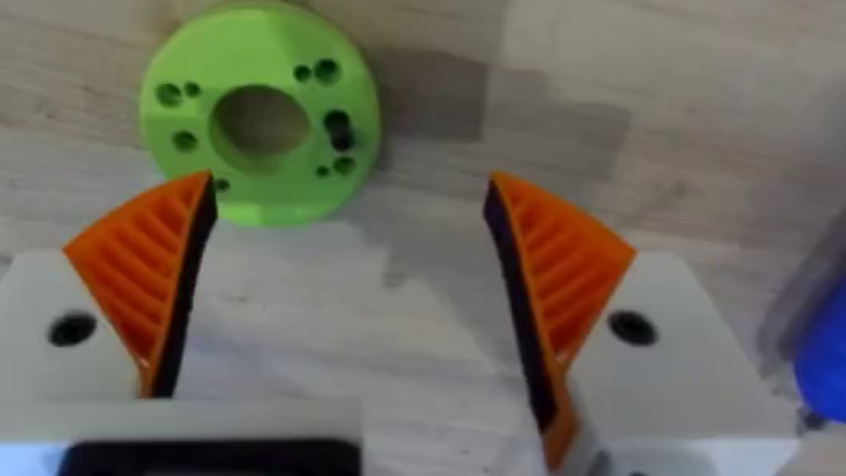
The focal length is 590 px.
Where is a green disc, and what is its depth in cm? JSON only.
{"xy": [258, 100], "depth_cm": 22.8}
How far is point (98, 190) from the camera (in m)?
0.254
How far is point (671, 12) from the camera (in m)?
0.211
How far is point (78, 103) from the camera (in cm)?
23.3
